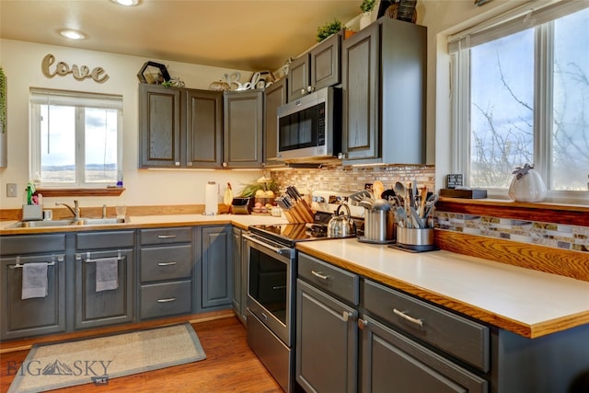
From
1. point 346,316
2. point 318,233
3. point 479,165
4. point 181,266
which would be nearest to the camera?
point 346,316

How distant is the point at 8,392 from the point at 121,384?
0.59 meters

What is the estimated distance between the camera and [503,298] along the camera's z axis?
1129 millimetres

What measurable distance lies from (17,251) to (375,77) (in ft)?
8.64

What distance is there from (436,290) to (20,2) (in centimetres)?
300

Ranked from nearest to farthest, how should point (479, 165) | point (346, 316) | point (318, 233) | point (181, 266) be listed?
point (346, 316) < point (479, 165) < point (318, 233) < point (181, 266)

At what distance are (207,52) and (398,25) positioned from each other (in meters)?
1.96

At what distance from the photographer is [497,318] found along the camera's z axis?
38.5 inches

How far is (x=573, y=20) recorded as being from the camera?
5.02 feet

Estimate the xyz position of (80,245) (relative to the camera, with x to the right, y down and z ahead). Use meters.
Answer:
(-1.58, 0.36, 2.76)

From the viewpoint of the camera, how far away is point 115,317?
9.44 feet

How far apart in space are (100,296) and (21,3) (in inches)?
82.0

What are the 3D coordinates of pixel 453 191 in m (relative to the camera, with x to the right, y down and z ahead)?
(0.81, -0.02, 1.91)

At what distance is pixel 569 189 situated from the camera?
5.06ft

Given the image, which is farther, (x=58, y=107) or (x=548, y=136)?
(x=58, y=107)

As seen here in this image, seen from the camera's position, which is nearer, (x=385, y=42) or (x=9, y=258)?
(x=385, y=42)

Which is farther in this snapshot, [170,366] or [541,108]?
[170,366]

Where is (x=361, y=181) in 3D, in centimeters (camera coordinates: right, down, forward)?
(47, -10, 263)

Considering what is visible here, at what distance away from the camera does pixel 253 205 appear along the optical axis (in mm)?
3787

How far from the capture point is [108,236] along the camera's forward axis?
284 cm

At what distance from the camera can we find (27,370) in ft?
7.73

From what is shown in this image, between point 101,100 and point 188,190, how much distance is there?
3.71ft

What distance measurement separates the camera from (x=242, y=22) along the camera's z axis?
2760 mm
